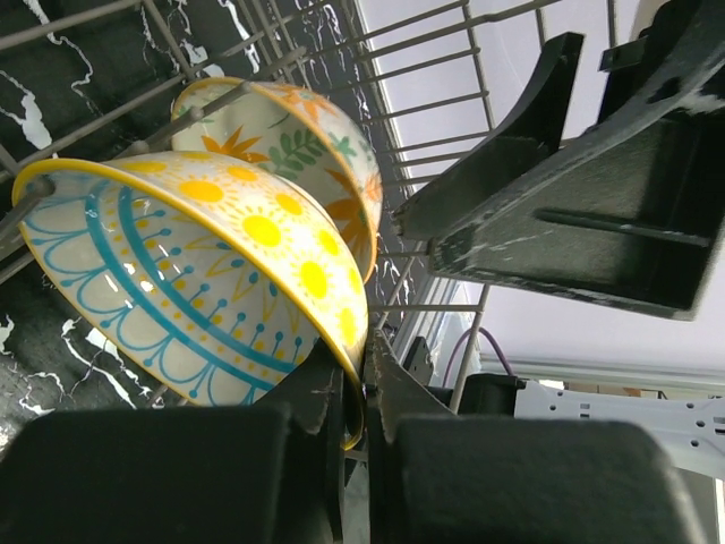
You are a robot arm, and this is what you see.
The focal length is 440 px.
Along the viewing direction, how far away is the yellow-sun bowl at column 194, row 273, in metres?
0.173 metres
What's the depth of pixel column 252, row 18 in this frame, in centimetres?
34.0 centimetres
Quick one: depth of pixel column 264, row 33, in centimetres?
35.0 centimetres
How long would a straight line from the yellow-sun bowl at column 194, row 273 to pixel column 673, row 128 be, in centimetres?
17.0 centimetres
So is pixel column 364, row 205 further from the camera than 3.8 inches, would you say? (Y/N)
Y
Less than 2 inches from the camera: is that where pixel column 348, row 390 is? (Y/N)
N
